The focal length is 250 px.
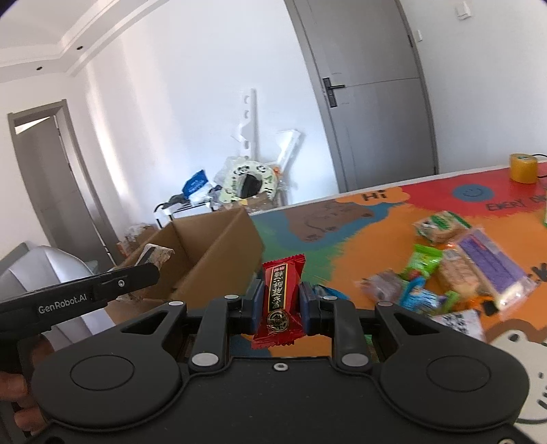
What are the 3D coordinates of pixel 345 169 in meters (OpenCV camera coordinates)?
(0.517, -0.443, 1.971)

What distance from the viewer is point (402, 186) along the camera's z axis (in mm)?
544

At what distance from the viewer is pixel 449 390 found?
0.127ft

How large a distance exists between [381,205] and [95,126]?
2.91 meters

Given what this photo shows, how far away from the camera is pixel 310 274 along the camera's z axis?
1.194 feet

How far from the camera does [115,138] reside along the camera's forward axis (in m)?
2.12

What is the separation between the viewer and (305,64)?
5.371 ft

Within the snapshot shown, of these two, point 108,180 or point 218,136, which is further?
point 108,180

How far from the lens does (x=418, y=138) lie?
1744 mm

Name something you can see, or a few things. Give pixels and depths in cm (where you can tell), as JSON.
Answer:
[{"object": "tabletop", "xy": [342, 246], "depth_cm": 40.5}, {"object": "yellow tape roll", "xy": [522, 167]}, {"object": "red candy pack", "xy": [281, 297], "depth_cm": 12.4}]

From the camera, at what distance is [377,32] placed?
55.79 inches

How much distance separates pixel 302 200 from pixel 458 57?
1.63 m

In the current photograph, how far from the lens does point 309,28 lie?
149.5cm

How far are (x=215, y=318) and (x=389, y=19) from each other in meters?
2.21

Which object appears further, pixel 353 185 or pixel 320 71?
pixel 353 185

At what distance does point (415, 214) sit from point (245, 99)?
1.77 meters

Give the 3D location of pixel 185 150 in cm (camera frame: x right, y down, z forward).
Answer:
(-83.6, -66.4, 208.8)

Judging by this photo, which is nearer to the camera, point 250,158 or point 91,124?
point 250,158
